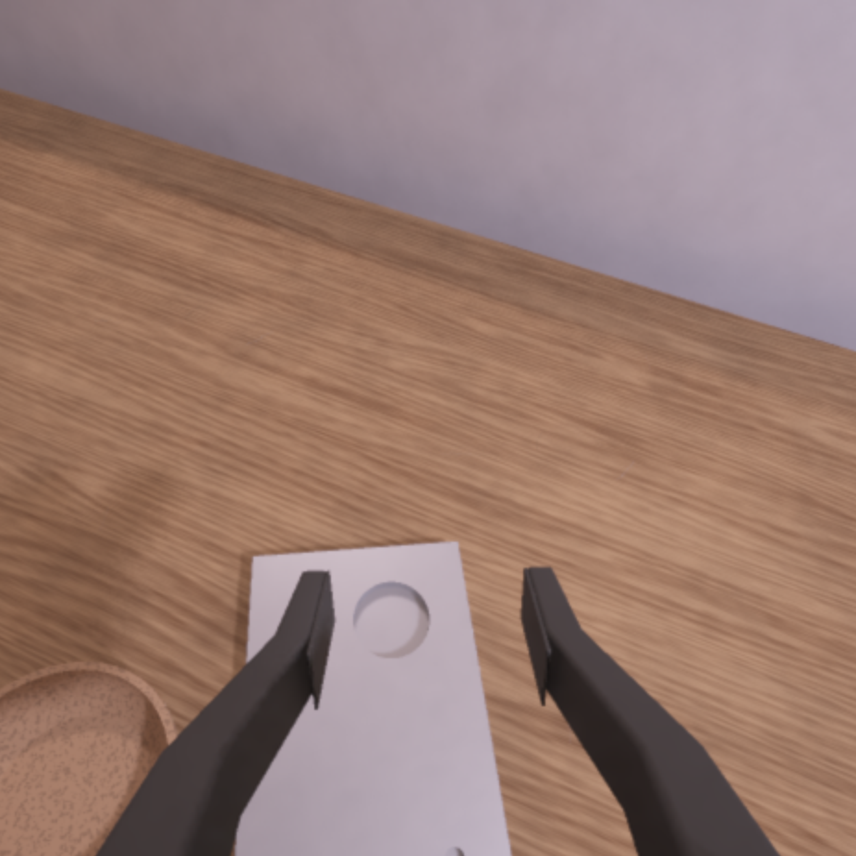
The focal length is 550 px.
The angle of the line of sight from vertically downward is 37 deg.
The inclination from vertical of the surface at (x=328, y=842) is 90 deg.
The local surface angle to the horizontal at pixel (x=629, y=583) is 0 deg.
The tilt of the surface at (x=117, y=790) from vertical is 90 deg.
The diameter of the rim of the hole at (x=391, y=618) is 1.8 inches.
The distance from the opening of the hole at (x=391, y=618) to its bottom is 0.3 inches.
